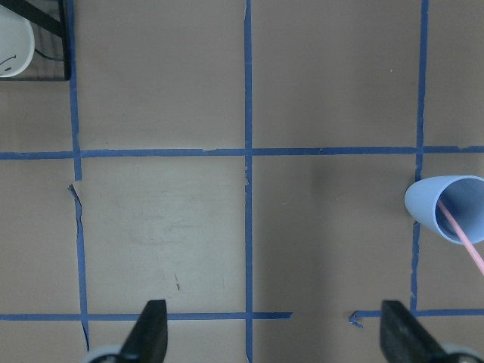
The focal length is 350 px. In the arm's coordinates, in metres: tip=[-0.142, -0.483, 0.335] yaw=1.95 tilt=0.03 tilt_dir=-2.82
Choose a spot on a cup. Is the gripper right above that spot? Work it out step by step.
Cup: at (427, 203)
Where the gripper would land: (252, 204)
Error right in the image ≈ 0.209 m
Error up in the image ≈ 0.010 m
Image right, in the arm's axes = (cos(yaw), sin(yaw)) = (cos(1.95), sin(1.95)) = (-0.370, 0.929)
Image up, in the arm's axes = (-sin(yaw), cos(yaw)) = (-0.929, -0.370)
Move = error right * image right + error up * image up = 0.209 * (-0.370, 0.929) + 0.010 * (-0.929, -0.370) = (-0.087, 0.190) m
Target = tip + move = (-0.142, -0.483) + (-0.087, 0.190) = (-0.229, -0.293) m
Length of the move = sqrt((-0.087)^2 + 0.190^2) = 0.209 m
Lined up (within 0.02 m)? 0.209 >= 0.02, so no
